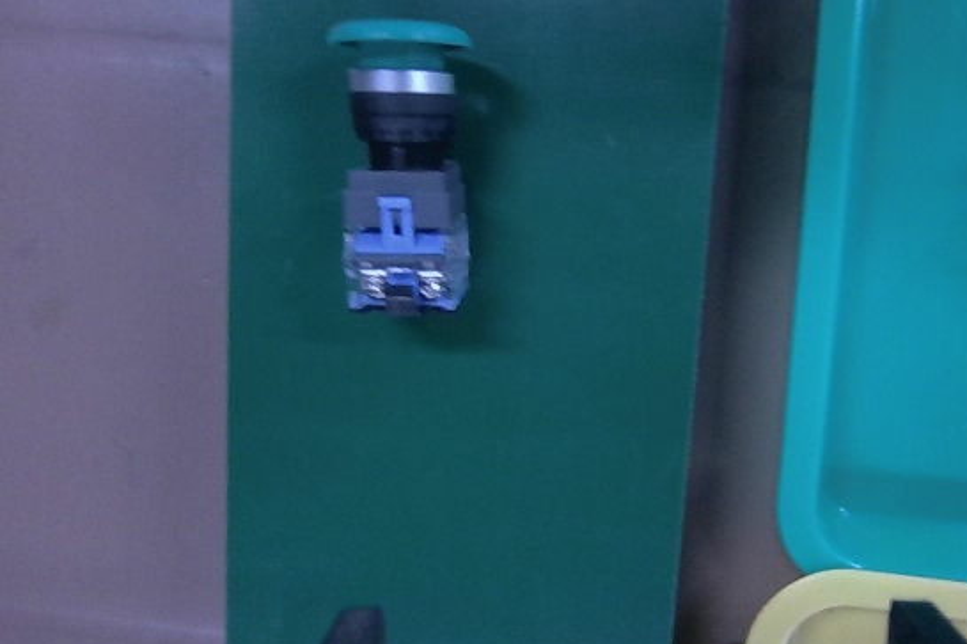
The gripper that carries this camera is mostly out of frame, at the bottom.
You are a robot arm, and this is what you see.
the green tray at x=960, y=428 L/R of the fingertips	right
